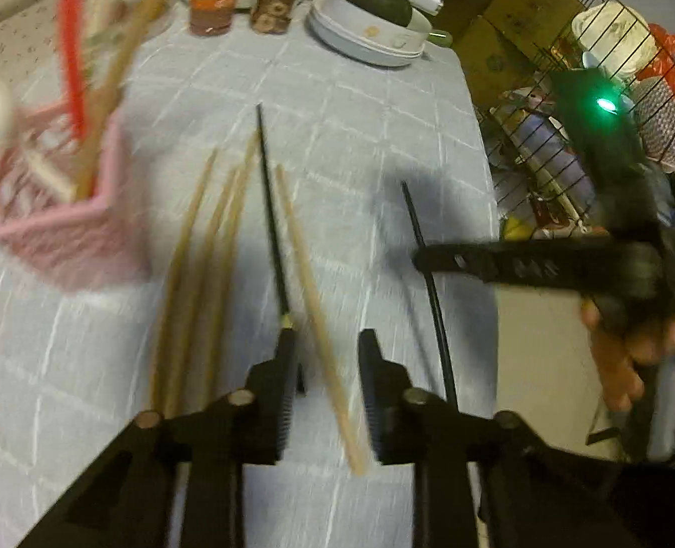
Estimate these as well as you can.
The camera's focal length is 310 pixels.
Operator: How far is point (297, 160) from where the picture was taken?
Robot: approximately 24.4 centimeters
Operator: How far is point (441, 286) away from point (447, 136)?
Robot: approximately 20.0 centimeters
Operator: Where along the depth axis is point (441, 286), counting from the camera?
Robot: approximately 25.1 centimeters
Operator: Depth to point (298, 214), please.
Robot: approximately 22.7 centimeters
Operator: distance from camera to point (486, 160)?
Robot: approximately 34.7 centimeters
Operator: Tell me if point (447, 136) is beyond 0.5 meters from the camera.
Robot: nope
